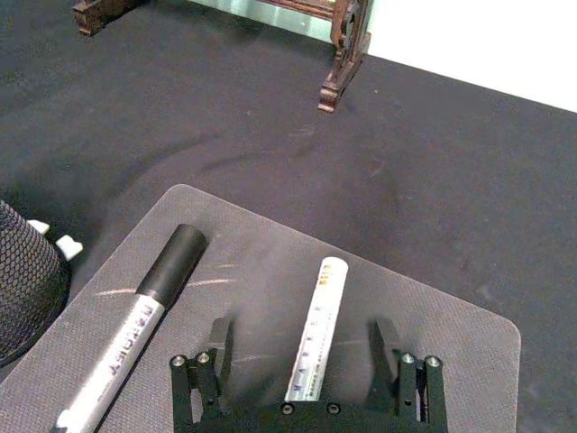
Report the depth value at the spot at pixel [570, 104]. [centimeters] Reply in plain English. The distance from the camera to the spot at pixel [570, 104] is 29.4cm.
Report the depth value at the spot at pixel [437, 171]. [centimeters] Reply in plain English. The distance from the camera to the spot at pixel [437, 171] is 25.6cm.
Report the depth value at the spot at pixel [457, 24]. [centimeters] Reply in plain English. The distance from the camera to the spot at pixel [457, 24] is 28.8cm.
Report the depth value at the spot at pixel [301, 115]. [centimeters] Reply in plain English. The distance from the camera to the spot at pixel [301, 115] is 28.6cm.
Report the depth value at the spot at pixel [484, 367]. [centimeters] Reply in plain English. The distance from the camera to the spot at pixel [484, 367] is 18.0cm.
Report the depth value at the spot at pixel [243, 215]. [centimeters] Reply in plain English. The distance from the camera to the spot at pixel [243, 215] is 22.9cm.
